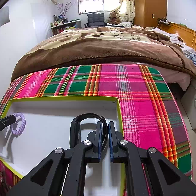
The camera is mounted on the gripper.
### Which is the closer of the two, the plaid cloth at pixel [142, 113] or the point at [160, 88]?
The plaid cloth at pixel [142, 113]

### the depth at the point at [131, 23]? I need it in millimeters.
1782 millimeters

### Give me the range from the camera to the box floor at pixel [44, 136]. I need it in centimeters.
13.8 centimeters

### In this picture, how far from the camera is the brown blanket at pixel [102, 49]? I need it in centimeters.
52.9 centimeters

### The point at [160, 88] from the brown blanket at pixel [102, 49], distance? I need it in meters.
0.459 meters

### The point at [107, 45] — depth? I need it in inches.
22.3 inches

